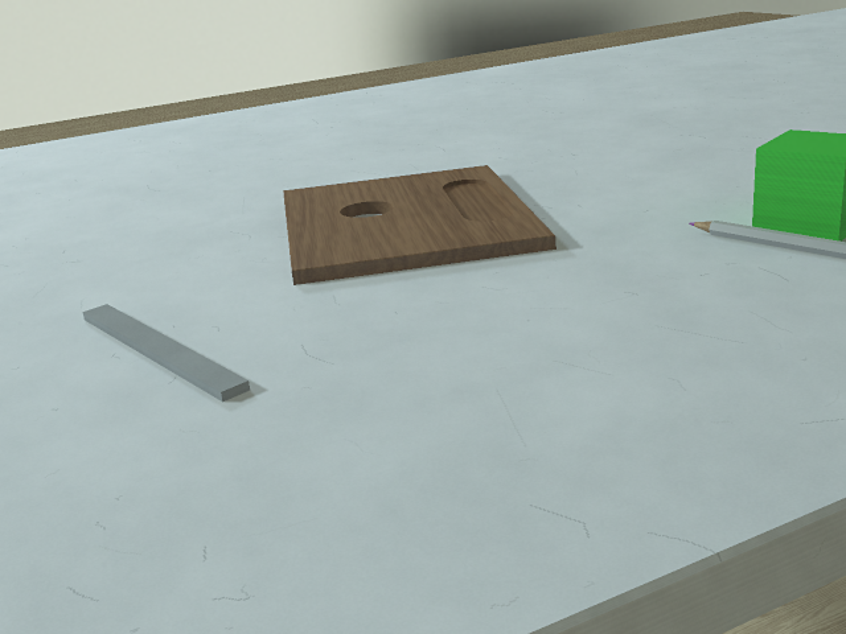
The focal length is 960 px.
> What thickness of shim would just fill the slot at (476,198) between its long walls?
roughly 1 inch
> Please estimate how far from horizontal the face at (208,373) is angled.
roughly 0 deg
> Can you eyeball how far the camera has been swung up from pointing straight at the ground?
roughly 67 deg
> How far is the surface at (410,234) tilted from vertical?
roughly 90 deg
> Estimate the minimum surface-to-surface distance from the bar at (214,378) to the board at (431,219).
roughly 3 inches
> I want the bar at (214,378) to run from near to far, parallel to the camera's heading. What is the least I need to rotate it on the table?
roughly 40 deg
